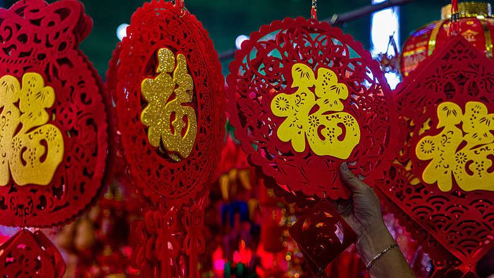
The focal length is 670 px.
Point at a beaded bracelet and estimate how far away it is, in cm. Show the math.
Pixel: (380, 255)
Endpoints: (365, 267), (396, 243)
Size in the image = √((396 − 365)² + (267 − 243)²) = 39 px
True size ≈ 5.9 cm
Distance from the camera = focal length × true size ÷ size in the image = 670 × 5.9 ÷ 39 = 101.4 cm
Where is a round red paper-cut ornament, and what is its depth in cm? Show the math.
Pixel: (310, 108)
Endpoints: (262, 26), (371, 184)
Size in the image = √((371 − 262)² + (184 − 26)²) = 192 px
True size ≈ 27.3 cm
Distance from the camera = focal length × true size ÷ size in the image = 670 × 27.3 ÷ 192 = 95.3 cm
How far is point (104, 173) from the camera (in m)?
0.779
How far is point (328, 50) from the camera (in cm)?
98.3
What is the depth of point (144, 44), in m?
0.820
